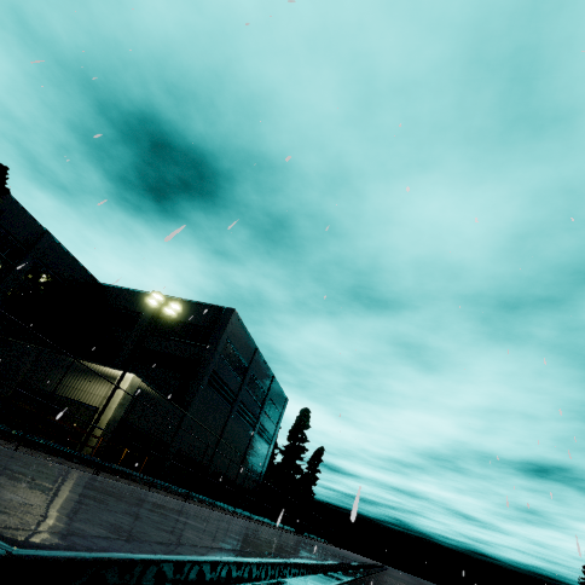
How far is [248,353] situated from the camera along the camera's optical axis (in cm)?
4065

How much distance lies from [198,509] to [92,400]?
53.0 ft

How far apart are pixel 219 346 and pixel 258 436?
18.5m

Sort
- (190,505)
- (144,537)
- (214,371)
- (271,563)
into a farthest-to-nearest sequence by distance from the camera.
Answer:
(214,371) → (190,505) → (271,563) → (144,537)

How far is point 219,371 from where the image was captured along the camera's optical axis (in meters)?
35.3

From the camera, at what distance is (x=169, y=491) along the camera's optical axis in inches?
579

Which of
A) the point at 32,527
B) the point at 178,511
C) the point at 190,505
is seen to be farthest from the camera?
the point at 190,505

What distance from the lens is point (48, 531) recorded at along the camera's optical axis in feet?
6.51

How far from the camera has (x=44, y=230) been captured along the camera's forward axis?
34.6m

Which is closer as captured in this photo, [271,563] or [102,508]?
[102,508]

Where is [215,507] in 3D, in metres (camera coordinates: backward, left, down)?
(-18.44, 3.67, 10.34)

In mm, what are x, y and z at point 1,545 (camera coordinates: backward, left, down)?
(-1510, 1131, 992)

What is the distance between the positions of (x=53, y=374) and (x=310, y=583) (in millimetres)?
25693

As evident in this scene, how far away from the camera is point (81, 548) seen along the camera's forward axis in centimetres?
189

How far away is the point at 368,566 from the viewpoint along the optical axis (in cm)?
1996

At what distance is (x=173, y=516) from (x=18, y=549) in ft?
16.2

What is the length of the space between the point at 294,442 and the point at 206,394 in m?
41.0

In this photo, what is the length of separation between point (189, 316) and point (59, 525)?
35195mm

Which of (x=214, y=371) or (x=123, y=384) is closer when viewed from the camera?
(x=123, y=384)

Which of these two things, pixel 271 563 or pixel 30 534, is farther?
pixel 271 563

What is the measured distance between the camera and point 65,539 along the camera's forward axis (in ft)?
6.37

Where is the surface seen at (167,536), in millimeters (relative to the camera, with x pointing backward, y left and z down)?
(-3573, 1158, 2271)

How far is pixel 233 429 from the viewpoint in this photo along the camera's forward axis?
132 feet
